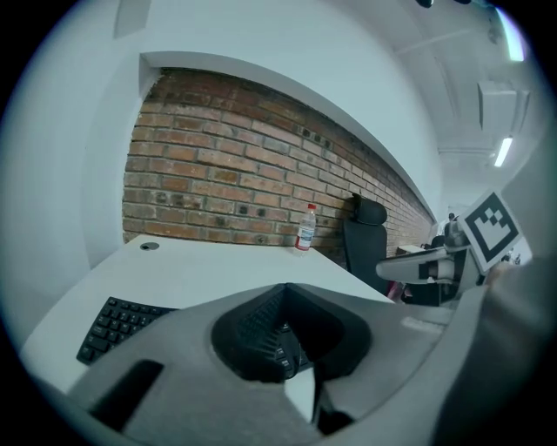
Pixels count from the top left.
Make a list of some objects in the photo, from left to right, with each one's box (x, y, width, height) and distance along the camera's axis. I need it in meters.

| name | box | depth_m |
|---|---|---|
| clear plastic bottle | [295, 204, 21, 49] | 0.517 |
| black office chair | [343, 193, 45, 102] | 0.640 |

